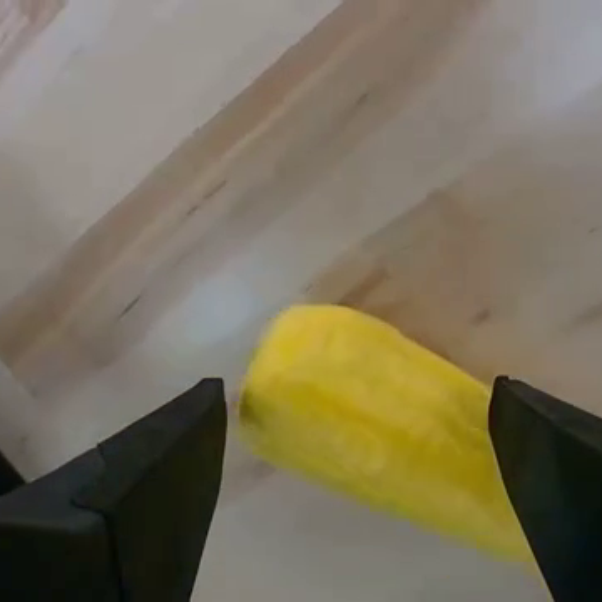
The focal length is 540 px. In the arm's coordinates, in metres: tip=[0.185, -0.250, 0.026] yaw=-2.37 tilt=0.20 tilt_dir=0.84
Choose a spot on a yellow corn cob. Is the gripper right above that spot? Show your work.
Yellow corn cob: at (363, 415)
Going straight down, the gripper lands at: (367, 370)
Offset right in the picture ~ -0.001 m
Offset up in the picture ~ -0.008 m
Picture right, in the arm's axes = (cos(yaw), sin(yaw)) = (cos(-2.37), sin(-2.37)) = (-0.717, -0.697)
Picture up, in the arm's axes = (-sin(yaw), cos(yaw)) = (0.697, -0.717)
Move = offset right * picture right + offset up * picture up = -0.001 * (-0.717, -0.697) + (-0.008) * (0.697, -0.717) = (-0.005, 0.006) m
Goal = tip + move = (0.185, -0.250) + (-0.005, 0.006) = (0.180, -0.244) m
Length of the move = sqrt((-0.005)**2 + 0.006**2) = 0.008 m
Lined up (within 0.02 m)? 0.008 < 0.02, so yes
